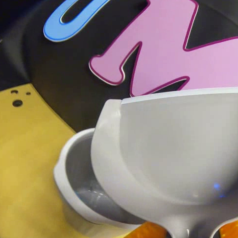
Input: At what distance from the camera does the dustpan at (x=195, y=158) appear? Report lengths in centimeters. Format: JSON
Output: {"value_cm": 13.2}
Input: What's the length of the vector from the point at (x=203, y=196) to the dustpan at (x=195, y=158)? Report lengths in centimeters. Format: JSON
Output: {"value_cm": 4.4}
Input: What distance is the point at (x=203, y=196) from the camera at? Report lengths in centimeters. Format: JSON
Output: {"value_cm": 11.4}
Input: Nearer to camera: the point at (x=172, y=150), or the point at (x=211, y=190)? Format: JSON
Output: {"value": "point at (x=211, y=190)"}
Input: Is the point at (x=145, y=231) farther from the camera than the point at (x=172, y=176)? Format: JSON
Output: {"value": false}
